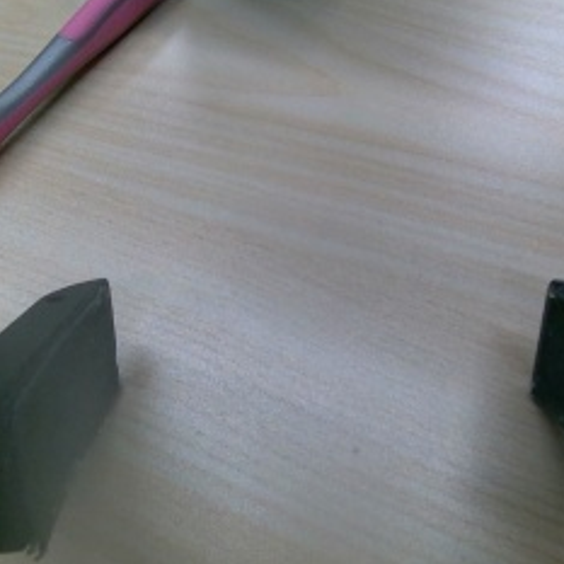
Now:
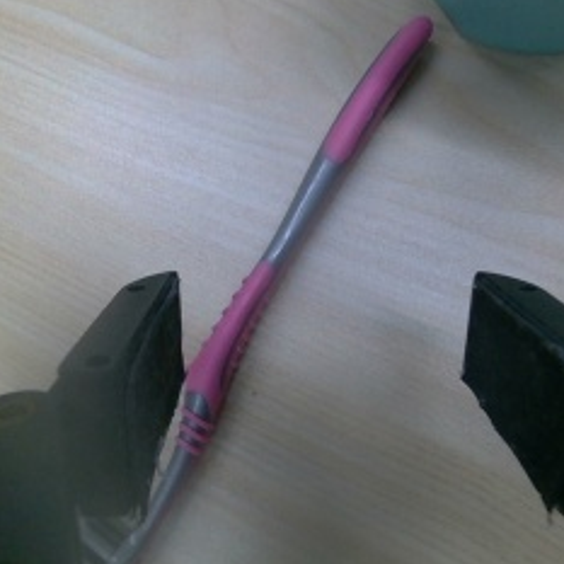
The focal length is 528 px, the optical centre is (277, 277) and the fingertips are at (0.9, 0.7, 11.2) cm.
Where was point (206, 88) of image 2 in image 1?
out of view
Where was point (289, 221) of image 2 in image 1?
[17, 84]
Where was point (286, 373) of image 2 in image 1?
out of view
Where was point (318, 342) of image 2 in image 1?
[36, 209]
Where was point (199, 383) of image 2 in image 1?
out of view
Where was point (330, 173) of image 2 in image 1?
[67, 50]
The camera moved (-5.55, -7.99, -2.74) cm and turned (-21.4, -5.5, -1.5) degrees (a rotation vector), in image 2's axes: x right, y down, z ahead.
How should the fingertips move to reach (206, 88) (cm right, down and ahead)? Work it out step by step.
Match in image 1: out of view, so can't triangulate
Estimated depth ≈ 15.4 cm
Right of the camera = (x − centre x) × depth ÷ focal length = (206 − 277) × 15.4 ÷ 528 = -2.1 cm
Down from the camera = (y − centre y) × depth ÷ focal length = (88 − 277) × 15.4 ÷ 528 = -5.5 cm
From the fingertips = (right, down, depth) − fingertips = (-2.1, -5.5, 15.4) − (0.9, 0.7, 11.2) = (-3.0, -6.2, 4.2) cm
Is that point where the fingertips would close? no
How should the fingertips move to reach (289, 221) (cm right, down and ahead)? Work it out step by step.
Match in image 1: (17, 84)
Lens distortion: small
Without the rotation = (17, 84) rotated by (21.4, 5.5, 1.5) degrees = (32, -180)
Parallax in y = -180 − 221 = -401 px
Pixels from centre = -180 − 277 = -457 px
Depth = (focal length × move down − pixels from centre × move ahead) ÷ parallax = (528 × (-7.99) − (-457) × (-2.74)) ÷ (-401) = (-4218.72 − 1252.18) ÷ (-401) = -5470.9 ÷ (-401) = 13.6 cm
Right of the camera = (x − centre x) × depth ÷ focal length = (289 − 277) × 13.6 ÷ 528 = 0.3 cm
Down from the camera = (y − centre y) × depth ÷ focal length = (221 − 277) × 13.6 ÷ 528 = -1.4 cm
From the fingertips = (right, down, depth) − fingertips = (0.3, -1.4, 13.6) − (0.9, 0.7, 11.2) = (-0.6, -2.1, 2.4) cm
Is that point where the fingertips would close? no
